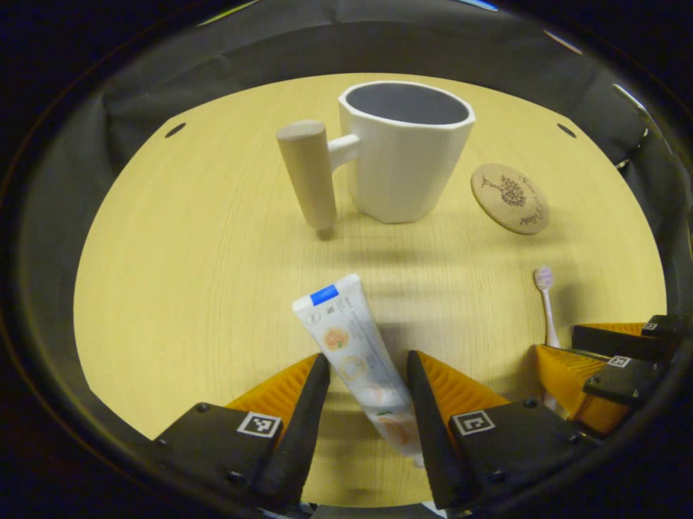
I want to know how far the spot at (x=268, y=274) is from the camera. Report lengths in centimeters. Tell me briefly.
18.8 cm or so.

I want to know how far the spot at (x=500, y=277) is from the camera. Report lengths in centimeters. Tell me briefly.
16.9 cm or so.

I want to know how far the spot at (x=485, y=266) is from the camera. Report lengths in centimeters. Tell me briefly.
17.4 cm or so.

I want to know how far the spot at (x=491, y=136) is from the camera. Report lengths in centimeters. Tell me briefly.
24.5 cm or so.

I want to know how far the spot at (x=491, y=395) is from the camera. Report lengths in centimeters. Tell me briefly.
7.8 cm or so.

